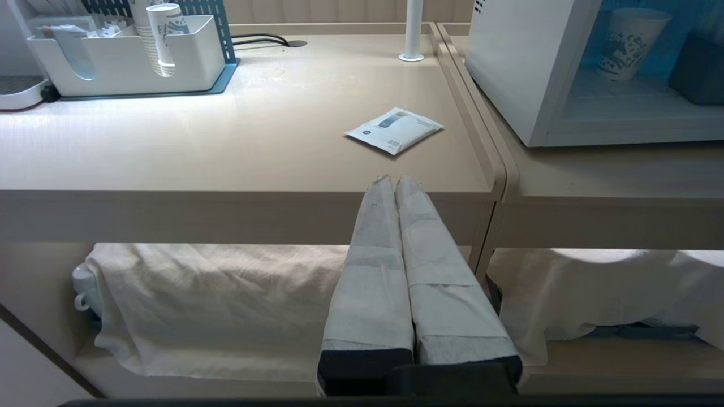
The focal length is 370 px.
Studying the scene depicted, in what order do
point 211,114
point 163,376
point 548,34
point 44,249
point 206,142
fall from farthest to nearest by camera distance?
point 163,376 > point 44,249 > point 211,114 > point 206,142 > point 548,34

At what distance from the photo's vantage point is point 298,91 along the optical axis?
2.288 feet

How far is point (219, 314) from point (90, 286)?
0.277 m

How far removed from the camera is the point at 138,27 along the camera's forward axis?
680mm

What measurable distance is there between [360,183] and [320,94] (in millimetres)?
296

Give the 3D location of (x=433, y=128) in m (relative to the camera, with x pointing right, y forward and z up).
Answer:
(0.110, 0.563, 0.124)

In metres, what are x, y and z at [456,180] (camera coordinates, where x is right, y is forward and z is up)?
(0.121, 0.468, 0.037)

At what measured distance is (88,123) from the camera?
61.0cm

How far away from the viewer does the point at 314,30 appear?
3.211 ft

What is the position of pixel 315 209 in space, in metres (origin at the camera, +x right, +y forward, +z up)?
(-0.059, 0.475, 0.000)

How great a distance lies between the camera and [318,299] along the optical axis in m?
0.764

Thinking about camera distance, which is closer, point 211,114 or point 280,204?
point 280,204

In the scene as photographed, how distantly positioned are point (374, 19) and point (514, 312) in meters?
0.815

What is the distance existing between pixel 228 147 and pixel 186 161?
0.200ft

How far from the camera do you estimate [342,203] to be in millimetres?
466

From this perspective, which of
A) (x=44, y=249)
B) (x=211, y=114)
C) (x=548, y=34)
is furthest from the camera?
(x=44, y=249)

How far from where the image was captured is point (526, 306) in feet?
2.603

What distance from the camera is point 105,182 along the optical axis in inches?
18.75

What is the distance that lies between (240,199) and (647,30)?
60.9 centimetres

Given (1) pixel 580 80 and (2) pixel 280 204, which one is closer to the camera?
(2) pixel 280 204

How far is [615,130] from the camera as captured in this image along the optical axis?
49.6 cm

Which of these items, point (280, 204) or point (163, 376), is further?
point (163, 376)

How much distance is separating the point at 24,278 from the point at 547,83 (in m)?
0.943
